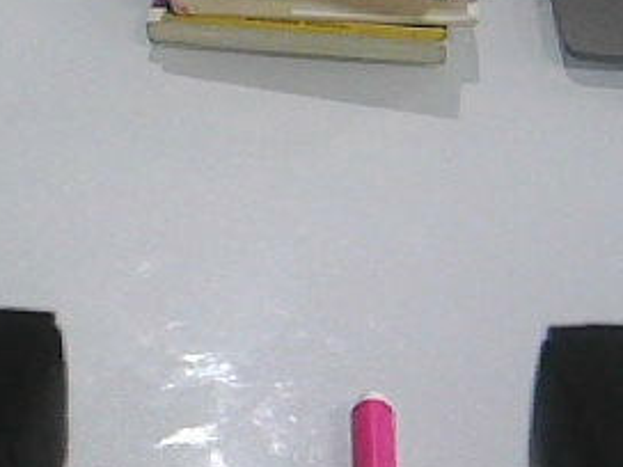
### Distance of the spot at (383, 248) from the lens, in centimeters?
48.3

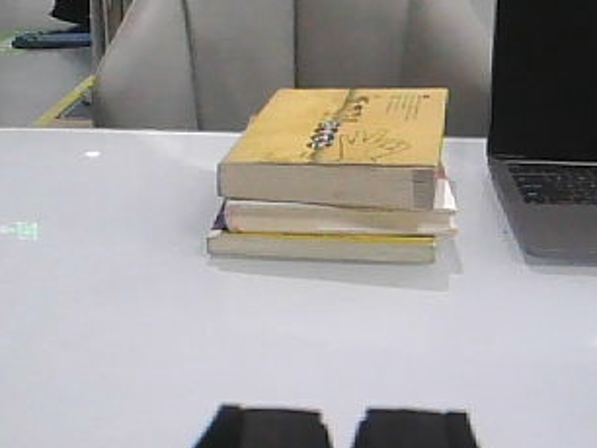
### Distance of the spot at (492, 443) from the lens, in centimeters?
44.1

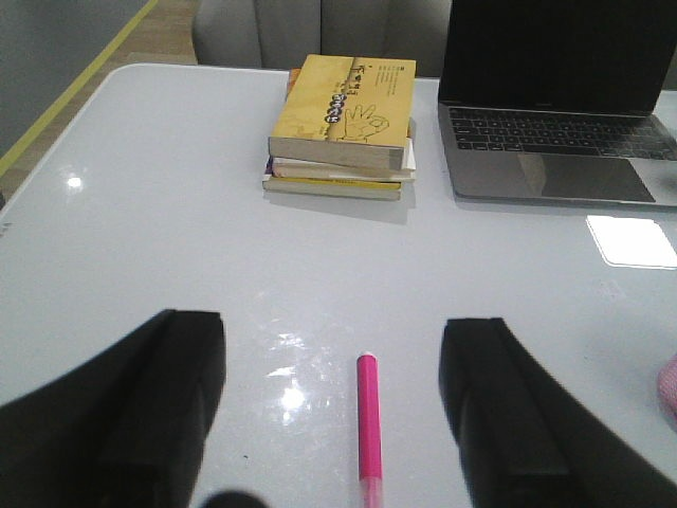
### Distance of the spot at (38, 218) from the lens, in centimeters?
53.0

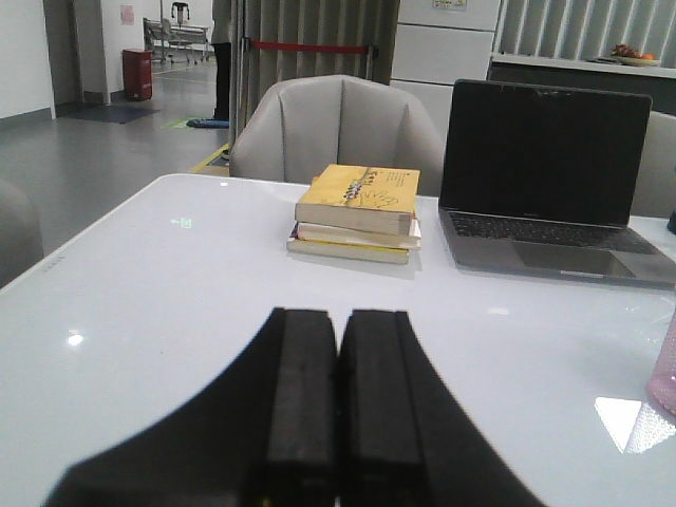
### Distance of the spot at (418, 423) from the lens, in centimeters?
7.7

